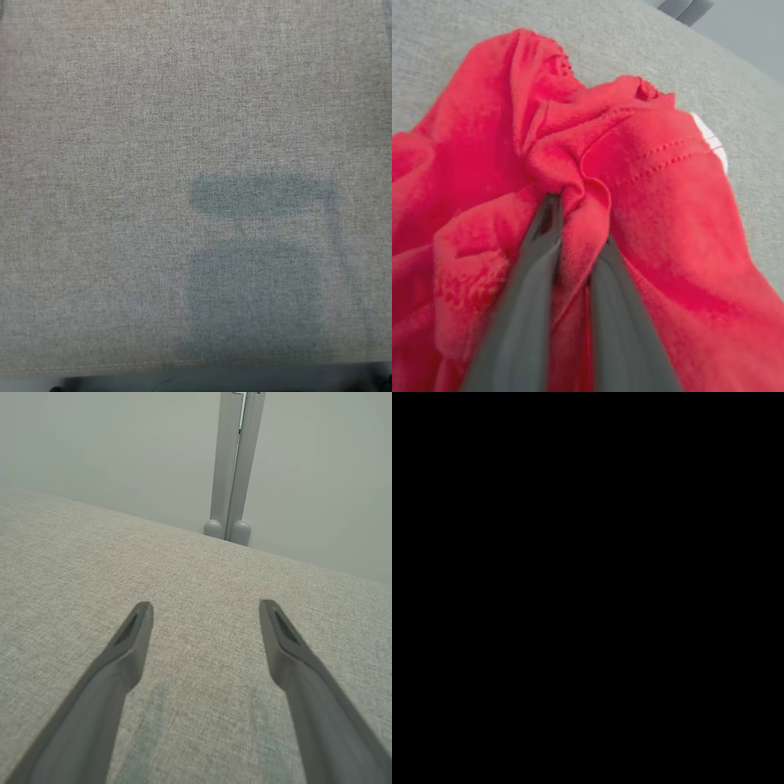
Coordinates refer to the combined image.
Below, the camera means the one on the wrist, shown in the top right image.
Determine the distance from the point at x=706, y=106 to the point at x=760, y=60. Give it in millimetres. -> 631
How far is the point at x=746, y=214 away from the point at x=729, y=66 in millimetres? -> 111
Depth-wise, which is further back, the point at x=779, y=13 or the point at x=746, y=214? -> point at x=779, y=13
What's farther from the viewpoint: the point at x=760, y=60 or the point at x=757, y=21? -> point at x=760, y=60
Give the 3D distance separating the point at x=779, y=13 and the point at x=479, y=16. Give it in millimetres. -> 641
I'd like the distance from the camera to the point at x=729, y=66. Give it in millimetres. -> 213
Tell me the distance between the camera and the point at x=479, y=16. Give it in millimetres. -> 115
